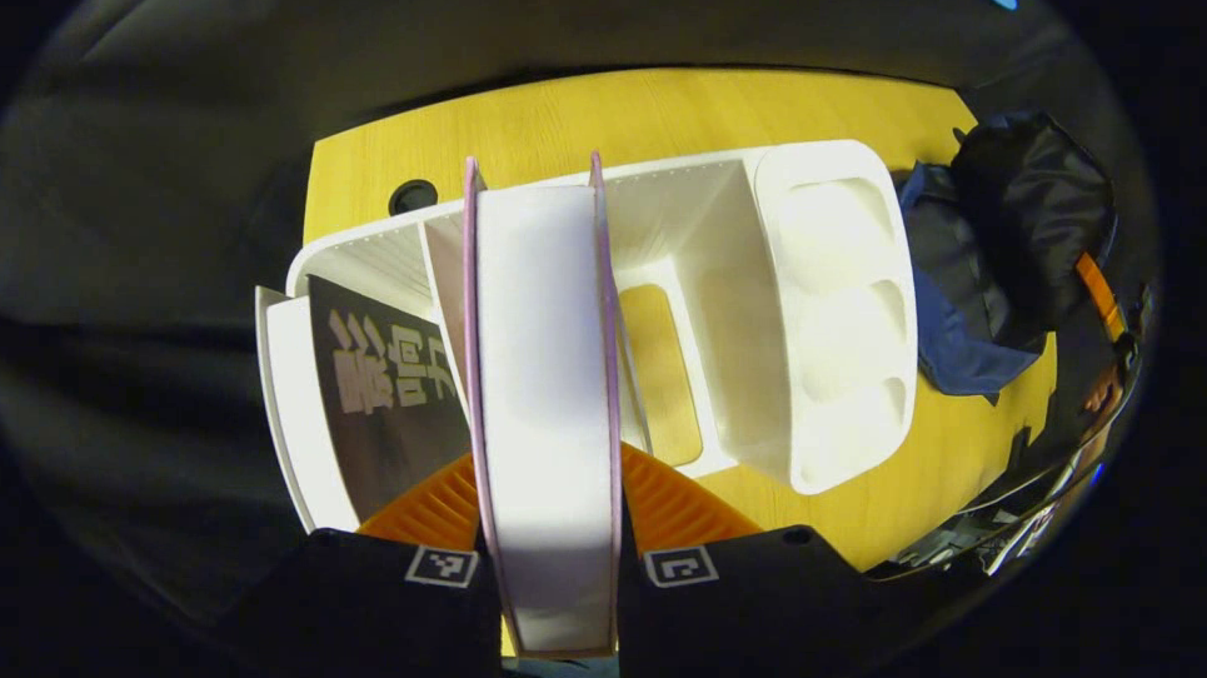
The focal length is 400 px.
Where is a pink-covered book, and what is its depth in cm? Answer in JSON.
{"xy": [544, 378], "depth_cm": 9.9}
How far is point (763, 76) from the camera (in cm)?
39.9
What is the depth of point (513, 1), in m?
0.26
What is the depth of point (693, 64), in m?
0.40
